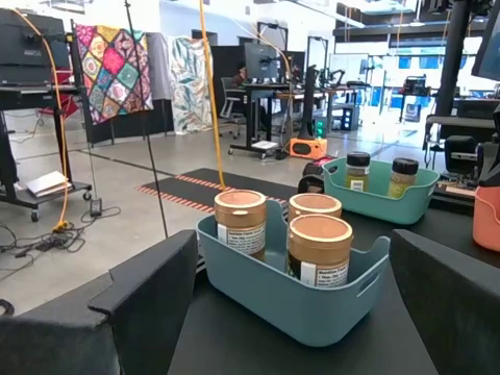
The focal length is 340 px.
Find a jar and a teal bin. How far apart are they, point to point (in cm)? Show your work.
Jar: pixel (405, 166), depth ~ 60.7 cm
Teal bin: pixel (400, 211), depth ~ 58.7 cm
Offset in the image plane ~ 8.3 cm
Depth offset = 60.7 - 58.7 = 2.0 cm
Straight-line distance = sqrt(offset in the image plane**2 + depth offset**2) = sqrt(8.3**2 + 2.0**2) = 8.5 cm
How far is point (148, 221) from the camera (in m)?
2.636
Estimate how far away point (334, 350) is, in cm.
32.0
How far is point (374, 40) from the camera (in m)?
5.300
